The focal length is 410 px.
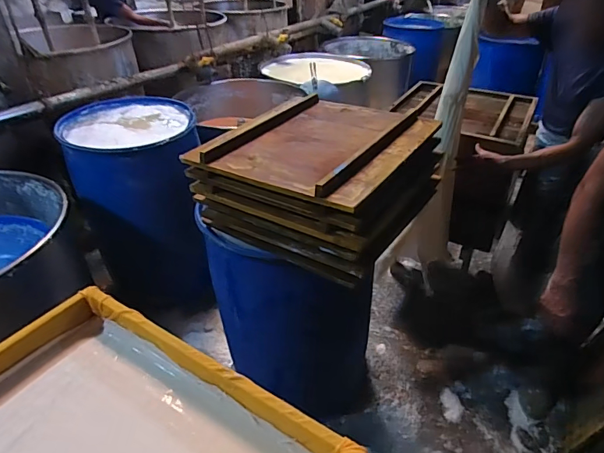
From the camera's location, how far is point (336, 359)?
1.58m

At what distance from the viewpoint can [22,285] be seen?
4.242ft

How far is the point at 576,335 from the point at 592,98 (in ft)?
2.99

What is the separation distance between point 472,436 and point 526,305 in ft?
2.03

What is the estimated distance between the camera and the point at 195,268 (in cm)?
218.8

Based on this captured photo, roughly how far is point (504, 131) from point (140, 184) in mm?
1556

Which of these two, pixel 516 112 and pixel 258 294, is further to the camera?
pixel 516 112

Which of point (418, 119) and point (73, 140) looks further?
point (73, 140)

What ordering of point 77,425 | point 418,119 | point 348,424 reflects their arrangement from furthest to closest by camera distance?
point 348,424
point 418,119
point 77,425

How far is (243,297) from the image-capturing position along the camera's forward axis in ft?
4.32

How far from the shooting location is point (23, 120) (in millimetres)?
1966

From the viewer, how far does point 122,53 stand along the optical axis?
2409 millimetres

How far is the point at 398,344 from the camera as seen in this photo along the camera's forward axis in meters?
1.92

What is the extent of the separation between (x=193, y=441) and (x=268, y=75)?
8.444 ft

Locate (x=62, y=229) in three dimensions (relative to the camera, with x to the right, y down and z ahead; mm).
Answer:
(-798, 11, 1424)

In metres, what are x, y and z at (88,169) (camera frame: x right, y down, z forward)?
(-0.883, -0.236, 1.762)

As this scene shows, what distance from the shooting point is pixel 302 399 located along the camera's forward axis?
62.63 inches

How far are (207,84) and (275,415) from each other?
2.46 metres

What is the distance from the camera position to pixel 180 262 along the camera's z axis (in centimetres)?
217.3

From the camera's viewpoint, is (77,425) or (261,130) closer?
(77,425)

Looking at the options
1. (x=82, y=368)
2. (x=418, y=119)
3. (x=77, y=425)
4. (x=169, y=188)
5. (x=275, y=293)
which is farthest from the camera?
(x=169, y=188)

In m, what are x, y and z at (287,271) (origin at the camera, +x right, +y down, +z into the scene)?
(-0.041, 0.132, 1.229)

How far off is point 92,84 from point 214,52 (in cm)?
82.7
